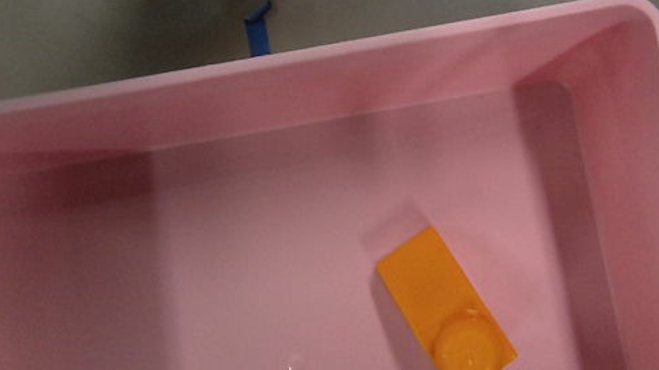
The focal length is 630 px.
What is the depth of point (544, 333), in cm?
29.8
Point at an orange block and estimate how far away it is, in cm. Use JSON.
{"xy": [443, 309], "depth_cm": 26.4}
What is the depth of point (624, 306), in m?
0.29
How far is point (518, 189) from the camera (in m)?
0.31
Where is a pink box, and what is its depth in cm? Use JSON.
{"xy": [191, 224], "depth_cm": 30.5}
